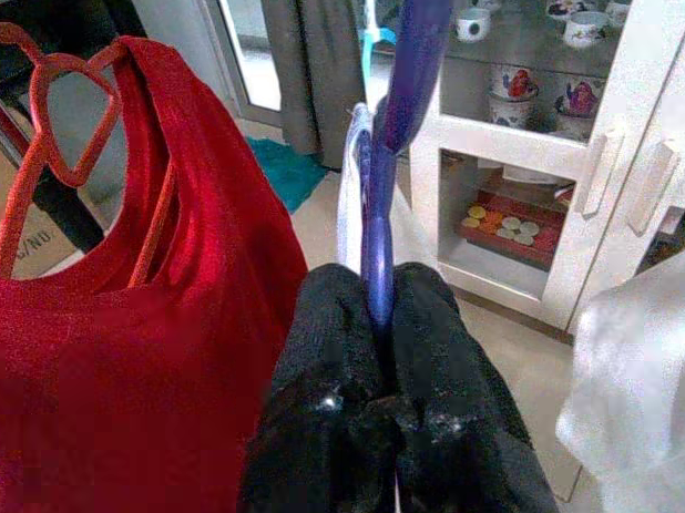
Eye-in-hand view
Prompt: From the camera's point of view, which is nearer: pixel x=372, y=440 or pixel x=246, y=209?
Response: Pixel x=372, y=440.

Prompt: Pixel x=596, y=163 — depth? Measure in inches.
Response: 24.0 inches.

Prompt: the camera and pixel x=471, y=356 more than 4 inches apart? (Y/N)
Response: N.

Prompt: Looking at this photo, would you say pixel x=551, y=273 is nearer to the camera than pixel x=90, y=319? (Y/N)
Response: N.

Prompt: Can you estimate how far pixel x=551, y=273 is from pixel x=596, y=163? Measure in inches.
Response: 9.5 inches.

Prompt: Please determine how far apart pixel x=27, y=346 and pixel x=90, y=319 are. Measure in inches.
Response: 1.1 inches.

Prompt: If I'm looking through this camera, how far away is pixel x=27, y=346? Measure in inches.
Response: 6.4 inches.

